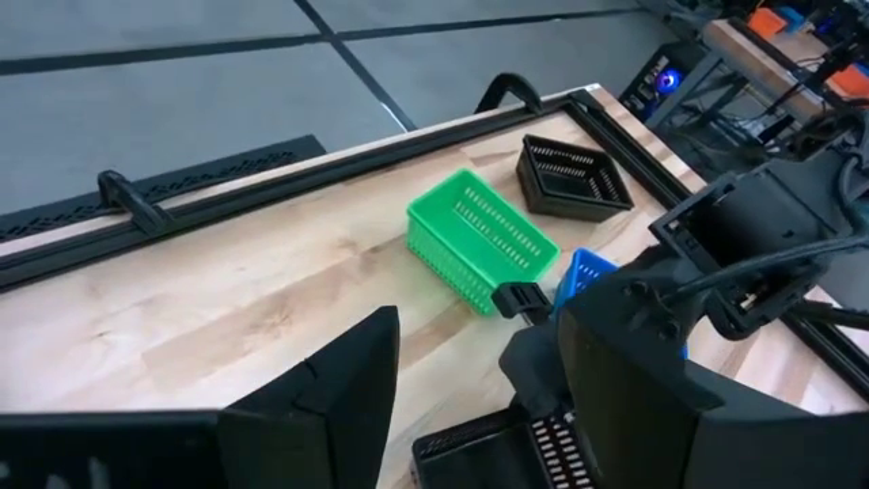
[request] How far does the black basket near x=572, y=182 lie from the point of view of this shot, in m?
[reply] In this image, the depth of the black basket near x=572, y=182 is roughly 0.689 m.
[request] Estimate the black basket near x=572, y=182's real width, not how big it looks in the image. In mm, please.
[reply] Width-wise, the black basket near x=572, y=182 comes in at 169 mm.
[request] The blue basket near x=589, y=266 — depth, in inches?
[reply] Along the camera's viewing axis, the blue basket near x=589, y=266 is 20.8 in out.
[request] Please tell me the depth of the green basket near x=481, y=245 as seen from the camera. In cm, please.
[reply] The green basket near x=481, y=245 lies at roughly 54.9 cm from the camera.
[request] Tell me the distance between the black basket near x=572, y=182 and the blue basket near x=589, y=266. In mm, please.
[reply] Measured in 3D, the distance from the black basket near x=572, y=182 to the blue basket near x=589, y=266 is 206 mm.
